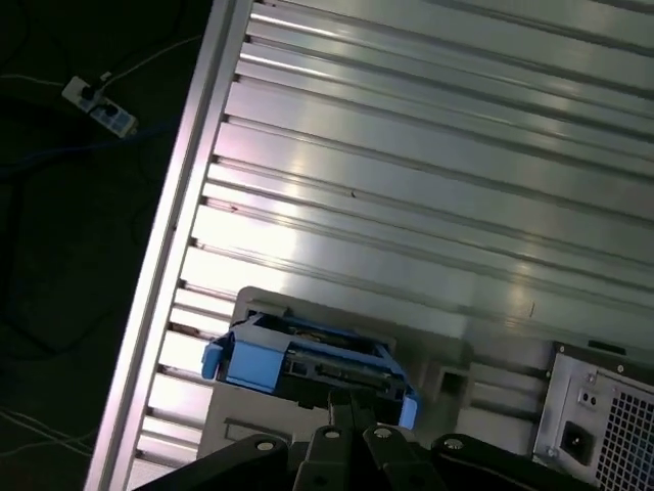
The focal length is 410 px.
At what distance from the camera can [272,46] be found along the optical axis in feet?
1.266

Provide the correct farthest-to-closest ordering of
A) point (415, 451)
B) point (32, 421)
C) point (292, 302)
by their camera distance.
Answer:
1. point (32, 421)
2. point (292, 302)
3. point (415, 451)

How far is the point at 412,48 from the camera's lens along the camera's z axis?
38.3cm

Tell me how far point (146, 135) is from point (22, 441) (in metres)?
0.976

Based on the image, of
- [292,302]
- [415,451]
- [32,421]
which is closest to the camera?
[415,451]

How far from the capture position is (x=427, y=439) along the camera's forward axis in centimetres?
36.0

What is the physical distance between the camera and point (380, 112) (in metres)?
0.381

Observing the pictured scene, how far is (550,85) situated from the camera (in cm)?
38.0

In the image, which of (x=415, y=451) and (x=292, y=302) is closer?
(x=415, y=451)

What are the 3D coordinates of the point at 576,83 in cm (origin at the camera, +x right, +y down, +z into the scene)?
(23.9, -15.8, 38.0)

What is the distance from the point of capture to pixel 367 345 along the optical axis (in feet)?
1.074

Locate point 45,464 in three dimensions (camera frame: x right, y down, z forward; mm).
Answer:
(-825, 634, 1186)

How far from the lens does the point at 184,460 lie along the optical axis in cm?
36.6

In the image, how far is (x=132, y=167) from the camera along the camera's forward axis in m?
1.209

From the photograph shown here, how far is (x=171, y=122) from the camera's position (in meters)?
1.218

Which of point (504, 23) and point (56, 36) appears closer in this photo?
point (504, 23)

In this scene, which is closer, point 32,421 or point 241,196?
point 241,196

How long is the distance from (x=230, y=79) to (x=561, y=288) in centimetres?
36.5

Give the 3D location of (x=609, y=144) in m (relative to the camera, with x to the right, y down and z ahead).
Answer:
(0.268, -0.099, 0.378)

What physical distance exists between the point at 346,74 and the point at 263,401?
0.310 meters

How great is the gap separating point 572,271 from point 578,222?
0.046 m

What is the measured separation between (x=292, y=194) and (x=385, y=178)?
88 millimetres

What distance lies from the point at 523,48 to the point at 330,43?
184 millimetres
